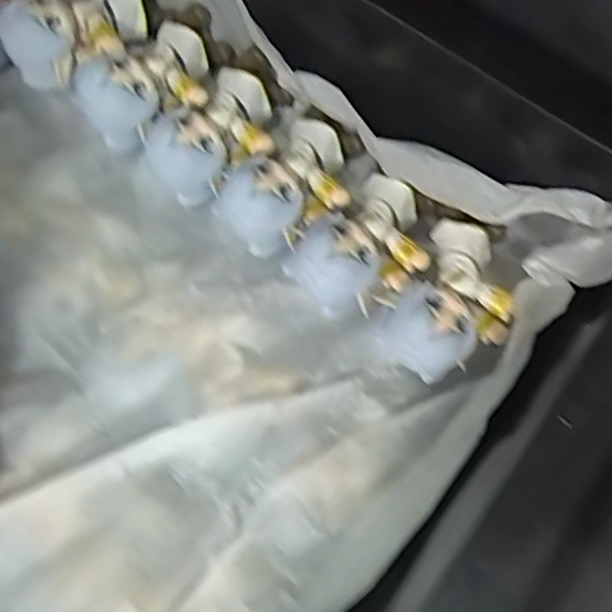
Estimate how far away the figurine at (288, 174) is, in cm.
22.2
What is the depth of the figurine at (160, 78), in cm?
23.7
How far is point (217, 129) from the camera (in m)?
0.214
